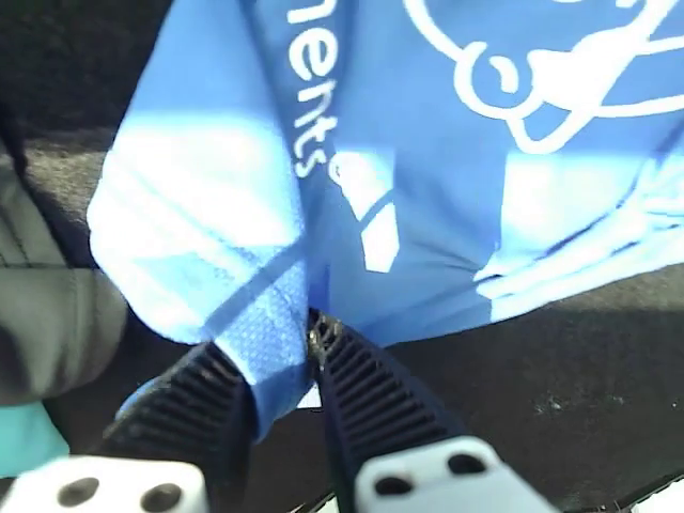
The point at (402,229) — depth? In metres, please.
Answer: 0.167 m
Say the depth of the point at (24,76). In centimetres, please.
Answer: 14.2 cm
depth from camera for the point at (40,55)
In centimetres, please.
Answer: 14.1 cm
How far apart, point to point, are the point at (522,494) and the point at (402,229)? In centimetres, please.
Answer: 10.5 cm
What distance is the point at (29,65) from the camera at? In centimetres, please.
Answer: 14.2 cm
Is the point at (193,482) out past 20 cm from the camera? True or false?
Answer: false
